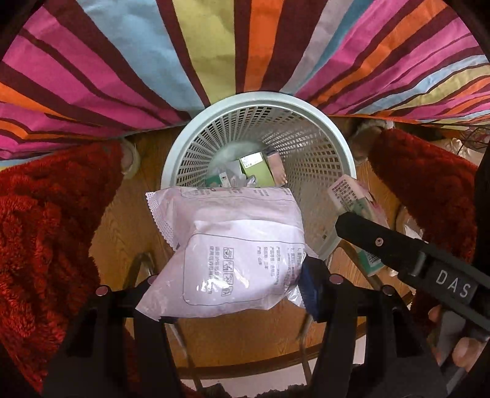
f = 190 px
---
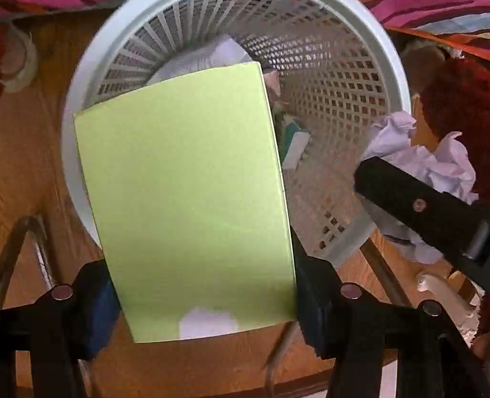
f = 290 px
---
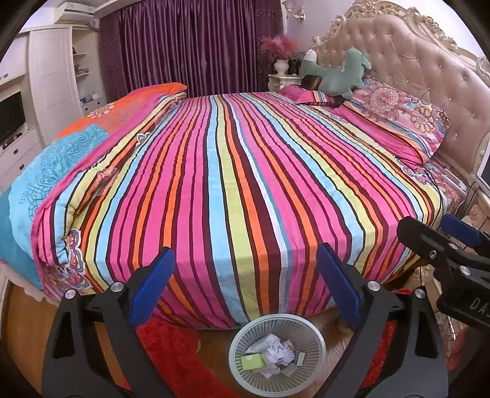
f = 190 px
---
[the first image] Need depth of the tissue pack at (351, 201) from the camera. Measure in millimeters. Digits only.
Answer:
114
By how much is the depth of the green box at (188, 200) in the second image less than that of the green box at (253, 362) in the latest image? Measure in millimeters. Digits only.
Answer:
316
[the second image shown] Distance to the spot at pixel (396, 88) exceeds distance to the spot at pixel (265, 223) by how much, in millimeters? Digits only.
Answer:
105
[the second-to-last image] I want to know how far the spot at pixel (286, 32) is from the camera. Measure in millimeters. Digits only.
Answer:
228
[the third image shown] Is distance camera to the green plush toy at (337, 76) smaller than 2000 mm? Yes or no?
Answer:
yes
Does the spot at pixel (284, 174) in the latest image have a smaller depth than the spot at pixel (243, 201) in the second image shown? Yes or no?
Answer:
no
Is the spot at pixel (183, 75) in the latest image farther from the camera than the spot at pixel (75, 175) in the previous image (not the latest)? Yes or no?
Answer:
yes
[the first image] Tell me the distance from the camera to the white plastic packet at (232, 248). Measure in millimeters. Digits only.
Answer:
73
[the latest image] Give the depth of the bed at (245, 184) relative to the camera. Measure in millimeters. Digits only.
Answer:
448
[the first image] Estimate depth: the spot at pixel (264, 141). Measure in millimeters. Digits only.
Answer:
368
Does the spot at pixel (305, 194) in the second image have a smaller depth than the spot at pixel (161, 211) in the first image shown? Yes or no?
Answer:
no
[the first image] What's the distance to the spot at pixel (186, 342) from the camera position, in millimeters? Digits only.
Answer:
544
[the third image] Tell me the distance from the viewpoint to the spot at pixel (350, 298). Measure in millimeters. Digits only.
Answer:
68
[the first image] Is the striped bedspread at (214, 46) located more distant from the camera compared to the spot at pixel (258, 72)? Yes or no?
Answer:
no
